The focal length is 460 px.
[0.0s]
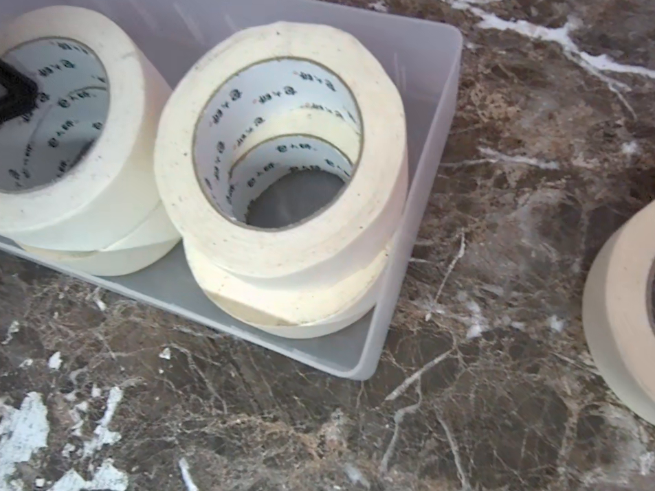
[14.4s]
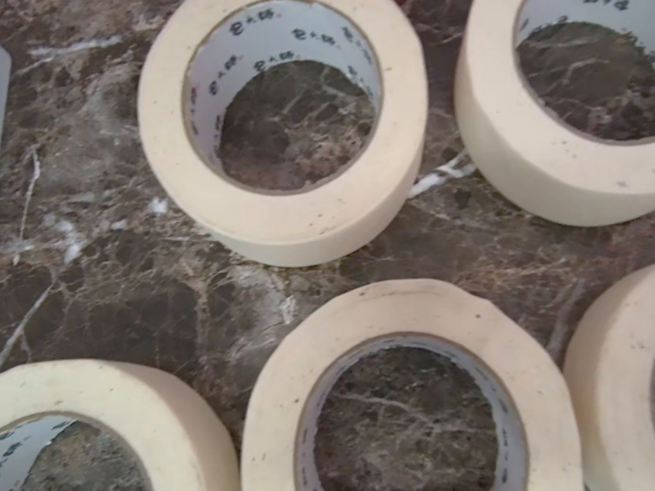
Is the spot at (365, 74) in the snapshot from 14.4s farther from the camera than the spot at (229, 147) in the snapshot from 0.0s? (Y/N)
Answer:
N
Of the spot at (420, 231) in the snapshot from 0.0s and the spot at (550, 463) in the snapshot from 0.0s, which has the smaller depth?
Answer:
spot at (550, 463) in the snapshot from 0.0s
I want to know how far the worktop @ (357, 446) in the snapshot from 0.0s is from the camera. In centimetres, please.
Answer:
24.4
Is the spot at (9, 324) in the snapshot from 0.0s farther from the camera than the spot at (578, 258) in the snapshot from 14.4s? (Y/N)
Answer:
Y
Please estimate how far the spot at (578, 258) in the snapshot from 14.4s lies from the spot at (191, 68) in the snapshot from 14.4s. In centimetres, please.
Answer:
18.0
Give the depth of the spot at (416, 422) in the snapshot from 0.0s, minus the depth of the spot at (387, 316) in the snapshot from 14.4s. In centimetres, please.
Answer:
7.8
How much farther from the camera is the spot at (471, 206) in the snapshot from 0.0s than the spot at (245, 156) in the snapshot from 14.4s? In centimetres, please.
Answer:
4.2
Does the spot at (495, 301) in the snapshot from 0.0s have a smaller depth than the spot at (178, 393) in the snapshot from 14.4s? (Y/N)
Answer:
N
